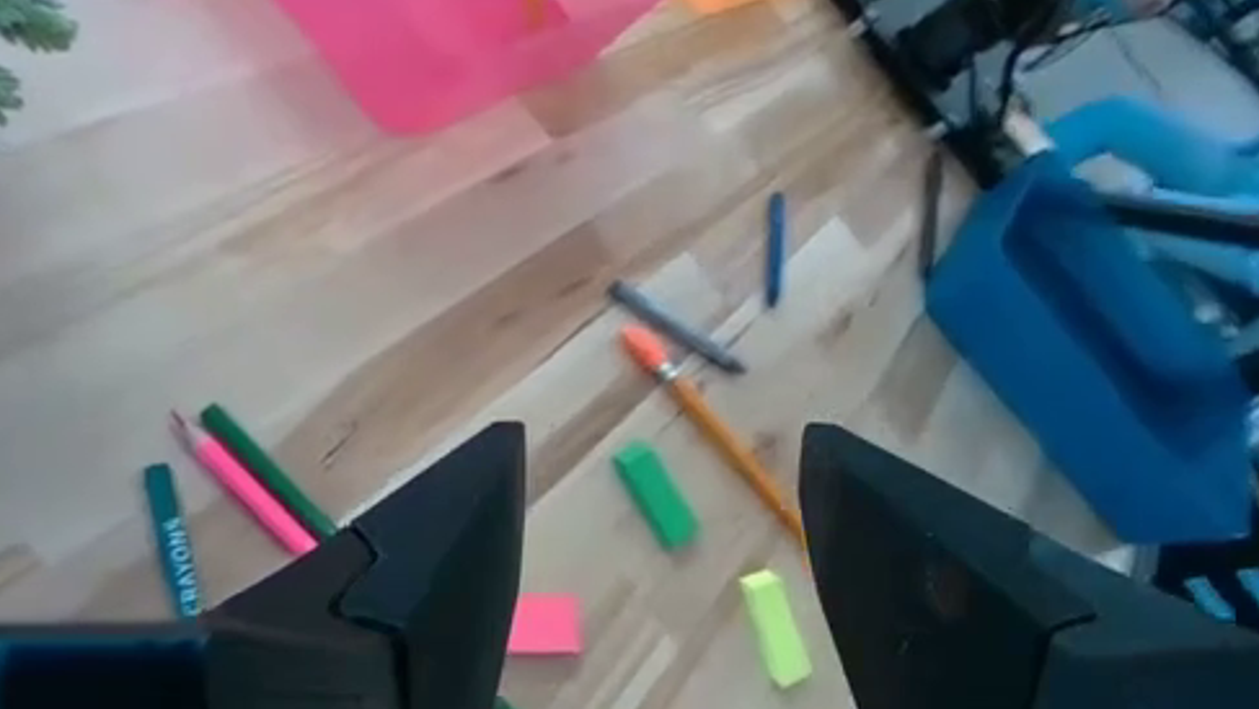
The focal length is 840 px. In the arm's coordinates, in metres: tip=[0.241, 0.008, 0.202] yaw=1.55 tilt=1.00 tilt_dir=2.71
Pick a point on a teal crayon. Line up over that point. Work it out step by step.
Teal crayon: pixel (171, 542)
Where the gripper would land: (275, 678)
Offset right in the image ~ -0.042 m
Offset up in the image ~ 0.038 m
Image right, in the arm's axes = (cos(yaw), sin(yaw)) = (cos(1.55), sin(1.55)) = (0.021, 1.000)
Image up, in the arm's axes = (-sin(yaw), cos(yaw)) = (-1.000, 0.021)
Move = offset right * image right + offset up * image up = -0.042 * (0.021, 1.000) + 0.038 * (-1.000, 0.021) = (-0.039, -0.041) m
New position = tip + move = (0.241, 0.008) + (-0.039, -0.041) = (0.202, -0.033) m
Distance to move = sqrt((-0.039)**2 + (-0.041)**2) = 0.057 m
Lined up to begin with (within 0.02 m)? 0.057 >= 0.02, so no
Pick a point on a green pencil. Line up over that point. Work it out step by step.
Green pencil: pixel (218, 420)
Where the gripper would land: (275, 678)
Offset right in the image ~ -0.037 m
Offset up in the image ~ 0.082 m
Image right, in the arm's axes = (cos(yaw), sin(yaw)) = (cos(1.55), sin(1.55)) = (0.021, 1.000)
Image up, in the arm's axes = (-sin(yaw), cos(yaw)) = (-1.000, 0.021)
Move = offset right * image right + offset up * image up = -0.037 * (0.021, 1.000) + 0.082 * (-1.000, 0.021) = (-0.083, -0.035) m
New position = tip + move = (0.241, 0.008) + (-0.083, -0.035) = (0.158, -0.027) m
Distance to move = sqrt((-0.083)**2 + (-0.035)**2) = 0.090 m
Lined up to begin with (within 0.02 m)? 0.090 >= 0.02, so no
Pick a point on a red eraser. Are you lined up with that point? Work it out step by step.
Red eraser: pixel (546, 635)
Where the gripper would land: (275, 678)
Offset right in the image ~ 0.099 m
Offset up in the image ~ 0.023 m
Image right, in the arm's axes = (cos(yaw), sin(yaw)) = (cos(1.55), sin(1.55)) = (0.021, 1.000)
Image up, in the arm's axes = (-sin(yaw), cos(yaw)) = (-1.000, 0.021)
Move = offset right * image right + offset up * image up = 0.099 * (0.021, 1.000) + 0.023 * (-1.000, 0.021) = (-0.021, 0.099) m
New position = tip + move = (0.241, 0.008) + (-0.021, 0.099) = (0.220, 0.107) m
Distance to move = sqrt((-0.021)**2 + 0.099**2) = 0.101 m
Lined up (within 0.02 m)? 0.101 >= 0.02, so no
